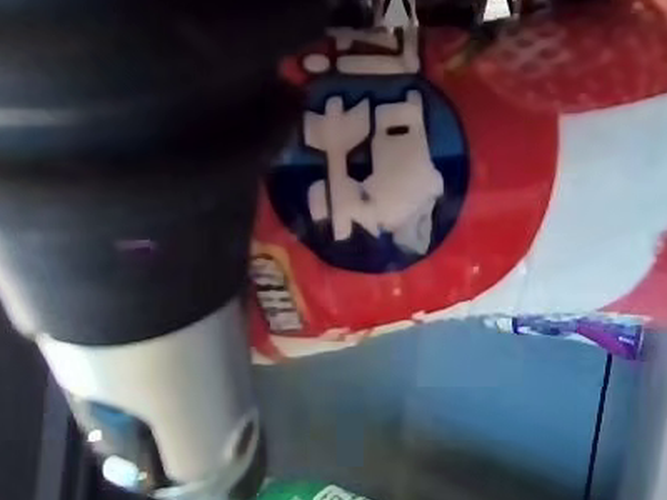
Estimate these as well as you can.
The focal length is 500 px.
Q: I want to know how far point (237, 459) is from point (197, 412).
[a] 0.015 m
[b] 0.121 m
[c] 0.061 m
[d] 0.030 m
A: [a]
Q: Depth-wise, which is further back, point (237, 459) or point (260, 147)?
[a] point (237, 459)
[b] point (260, 147)
A: [a]
Q: Quick one: depth of point (474, 165)?
[a] 0.043 m
[b] 0.083 m
A: [b]
Q: what is distance of point (84, 384) to the camera
[a] 0.369 m
[b] 0.078 m
[c] 0.170 m
A: [b]
Q: Distance of point (260, 147) relative to point (474, 165)?
[a] 0.041 m
[b] 0.059 m
A: [a]
Q: How far is point (72, 340) from where the picture was taken?
[a] 0.072 m
[b] 0.152 m
A: [a]
Q: I'd like the distance from the camera to point (197, 412).
[a] 0.084 m
[b] 0.129 m
A: [a]
Q: How far does point (574, 269) lie from the point of view of this shot?
[a] 0.329 m
[b] 0.089 m
[c] 0.213 m
[d] 0.138 m
A: [b]
